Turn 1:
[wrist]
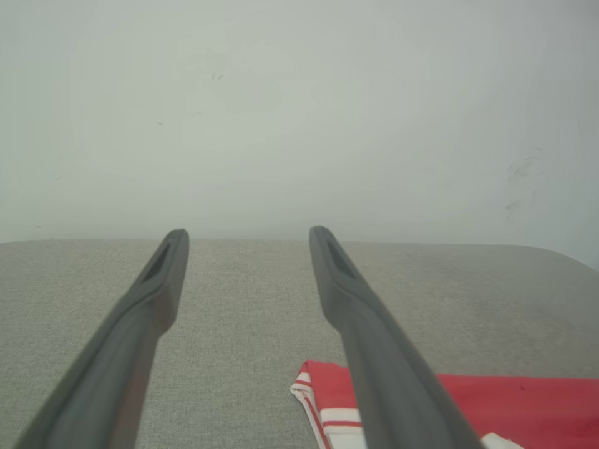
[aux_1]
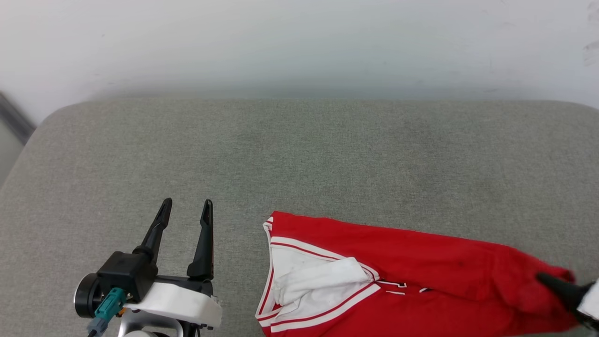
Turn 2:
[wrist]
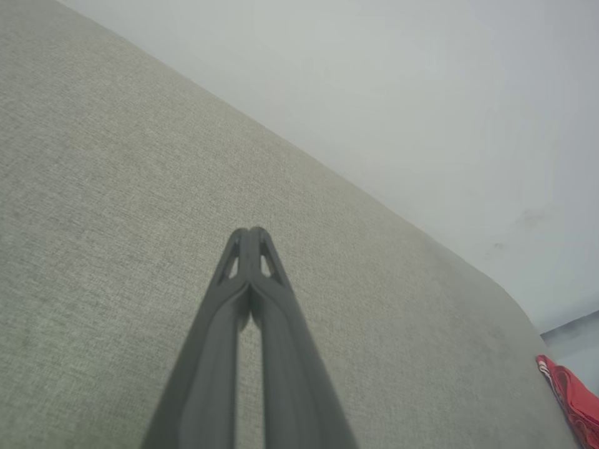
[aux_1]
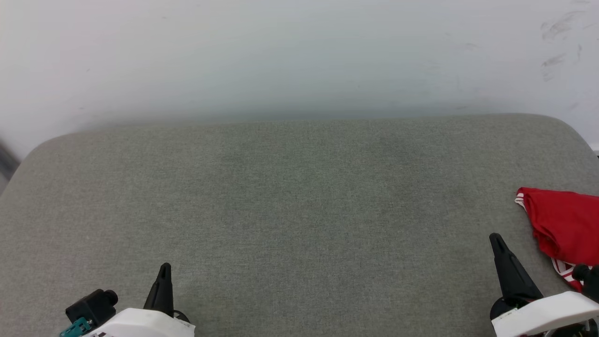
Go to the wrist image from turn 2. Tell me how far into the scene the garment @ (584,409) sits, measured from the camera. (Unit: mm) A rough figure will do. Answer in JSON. {"result_mm": 438}
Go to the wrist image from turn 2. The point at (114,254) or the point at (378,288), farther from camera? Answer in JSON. {"result": "point at (378,288)"}
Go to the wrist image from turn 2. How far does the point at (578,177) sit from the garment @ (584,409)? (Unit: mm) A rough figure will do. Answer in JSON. {"result_mm": 532}
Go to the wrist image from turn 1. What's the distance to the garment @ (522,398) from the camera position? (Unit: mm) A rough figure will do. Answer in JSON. {"result_mm": 298}
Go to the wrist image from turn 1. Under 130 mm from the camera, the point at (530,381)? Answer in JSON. {"result": false}
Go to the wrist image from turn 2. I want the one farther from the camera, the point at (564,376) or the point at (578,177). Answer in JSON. {"result": "point at (578,177)"}
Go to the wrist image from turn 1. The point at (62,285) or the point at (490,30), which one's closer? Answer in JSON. {"result": "point at (62,285)"}
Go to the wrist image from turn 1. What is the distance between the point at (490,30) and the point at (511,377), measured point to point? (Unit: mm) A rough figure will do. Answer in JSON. {"result_mm": 650}
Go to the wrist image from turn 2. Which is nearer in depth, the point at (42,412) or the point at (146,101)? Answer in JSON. {"result": "point at (42,412)"}
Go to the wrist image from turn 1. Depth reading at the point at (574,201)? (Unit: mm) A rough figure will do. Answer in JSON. {"result_mm": 880}
